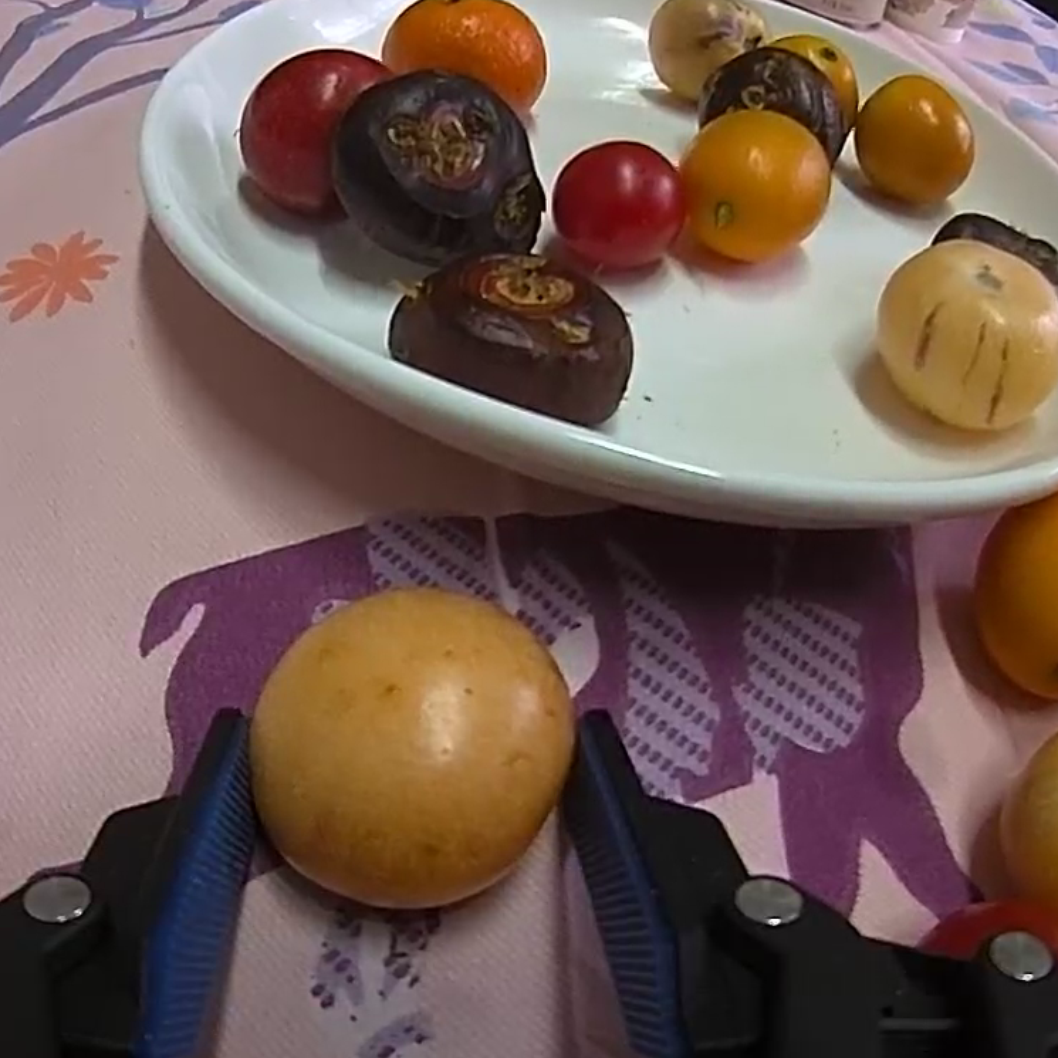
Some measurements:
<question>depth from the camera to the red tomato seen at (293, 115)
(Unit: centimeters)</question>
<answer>About 17.3 cm.</answer>
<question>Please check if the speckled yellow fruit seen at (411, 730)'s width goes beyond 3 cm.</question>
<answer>Yes.</answer>
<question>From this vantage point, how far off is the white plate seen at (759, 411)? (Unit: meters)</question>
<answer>About 0.161 m.</answer>
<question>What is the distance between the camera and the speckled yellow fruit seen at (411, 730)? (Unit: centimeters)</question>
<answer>About 10.2 cm.</answer>
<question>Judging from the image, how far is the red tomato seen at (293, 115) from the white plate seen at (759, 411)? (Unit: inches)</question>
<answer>About 4.5 in.</answer>
